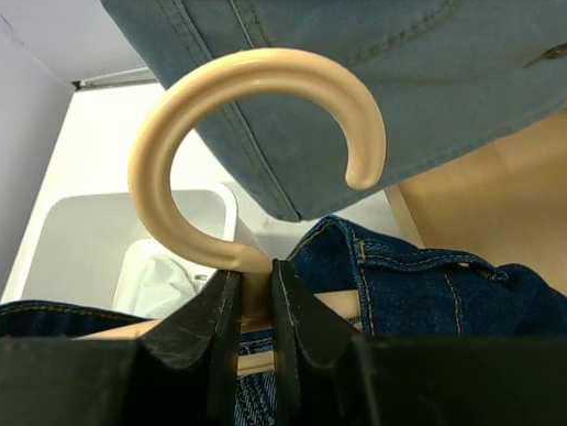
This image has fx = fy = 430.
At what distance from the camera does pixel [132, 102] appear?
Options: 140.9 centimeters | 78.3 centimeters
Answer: 78.3 centimeters
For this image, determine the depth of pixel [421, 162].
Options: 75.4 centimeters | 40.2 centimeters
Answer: 40.2 centimeters
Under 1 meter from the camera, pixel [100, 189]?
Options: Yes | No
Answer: Yes
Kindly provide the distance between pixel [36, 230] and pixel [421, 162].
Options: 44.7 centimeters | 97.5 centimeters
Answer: 44.7 centimeters
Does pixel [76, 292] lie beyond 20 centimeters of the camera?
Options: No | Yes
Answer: Yes
